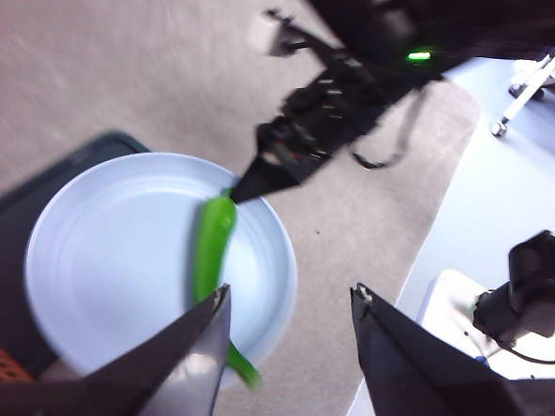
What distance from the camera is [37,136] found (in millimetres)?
499

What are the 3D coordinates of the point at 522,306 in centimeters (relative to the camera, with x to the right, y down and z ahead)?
(25.1, 10.2, 42.9)

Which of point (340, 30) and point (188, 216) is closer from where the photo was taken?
point (340, 30)

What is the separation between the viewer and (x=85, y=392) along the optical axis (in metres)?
0.056

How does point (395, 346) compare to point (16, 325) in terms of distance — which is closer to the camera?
point (395, 346)

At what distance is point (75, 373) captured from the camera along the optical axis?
1.182 feet

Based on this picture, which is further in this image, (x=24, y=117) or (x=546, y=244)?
(x=24, y=117)

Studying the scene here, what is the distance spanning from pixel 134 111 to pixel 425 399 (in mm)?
558

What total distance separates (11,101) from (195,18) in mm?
323

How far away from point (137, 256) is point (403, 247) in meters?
0.358

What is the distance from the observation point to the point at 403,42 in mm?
242

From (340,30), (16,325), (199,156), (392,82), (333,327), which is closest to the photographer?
(340,30)

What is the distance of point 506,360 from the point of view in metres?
0.499

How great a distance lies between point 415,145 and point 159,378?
67.9 cm

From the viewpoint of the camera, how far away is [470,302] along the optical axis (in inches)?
21.26

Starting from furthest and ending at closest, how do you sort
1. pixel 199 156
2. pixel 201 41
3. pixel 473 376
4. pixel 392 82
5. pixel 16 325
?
pixel 201 41
pixel 199 156
pixel 16 325
pixel 392 82
pixel 473 376

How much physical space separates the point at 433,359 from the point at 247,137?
1.751 feet

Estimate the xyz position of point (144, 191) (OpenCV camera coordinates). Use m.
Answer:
(-0.117, -0.014, 0.380)

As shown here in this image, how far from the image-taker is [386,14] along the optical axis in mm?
234

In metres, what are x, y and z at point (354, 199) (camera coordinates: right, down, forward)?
(0.108, -0.012, 0.590)

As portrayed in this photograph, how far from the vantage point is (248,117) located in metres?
0.619

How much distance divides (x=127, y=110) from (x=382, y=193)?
0.366 metres

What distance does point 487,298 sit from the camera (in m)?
0.518
